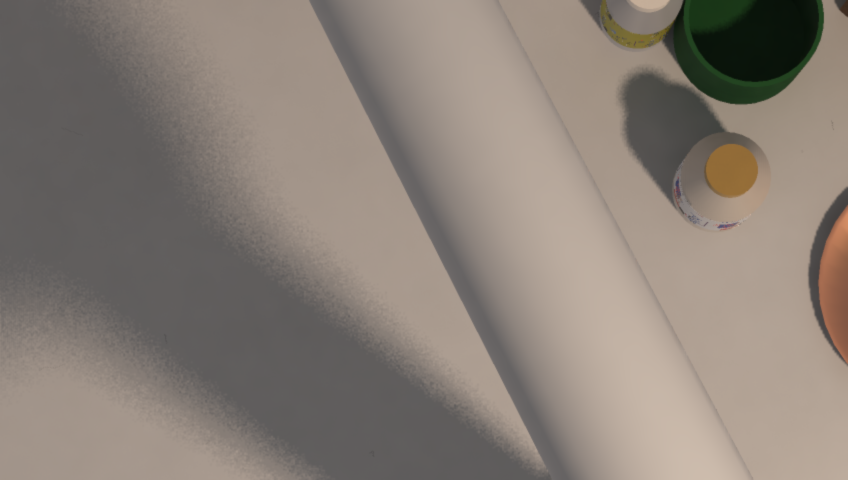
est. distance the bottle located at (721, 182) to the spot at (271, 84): 0.30 m
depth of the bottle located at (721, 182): 2.01 m
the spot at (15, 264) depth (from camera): 2.12 m
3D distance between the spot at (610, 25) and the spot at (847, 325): 0.23 m
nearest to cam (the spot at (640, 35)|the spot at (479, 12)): The spot at (479, 12)
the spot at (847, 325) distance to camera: 2.10 m
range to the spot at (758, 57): 2.12 m
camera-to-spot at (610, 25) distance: 2.08 m
